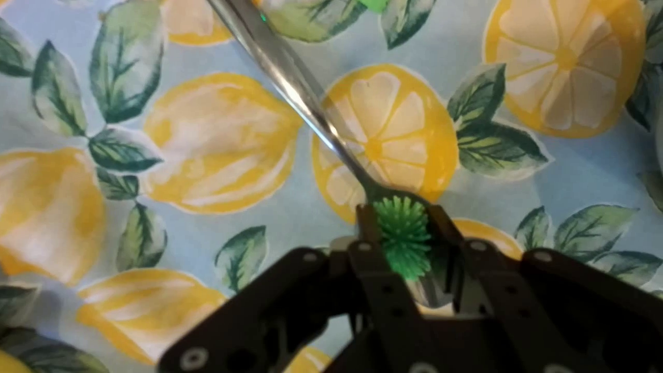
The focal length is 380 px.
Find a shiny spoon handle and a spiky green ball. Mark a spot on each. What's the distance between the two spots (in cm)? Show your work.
Shiny spoon handle: pixel (245, 21), depth ~ 17.3 cm
Spiky green ball: pixel (401, 213), depth ~ 16.7 cm
Offset in the image plane ~ 11.1 cm
Depth offset = 17.3 - 16.7 = 0.6 cm
Distance = sqrt(offset in the image plane**2 + depth offset**2) = sqrt(11.1**2 + 0.6**2) = 11.1 cm
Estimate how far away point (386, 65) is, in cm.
17.9
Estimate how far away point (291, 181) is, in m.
0.191
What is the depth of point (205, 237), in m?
0.198
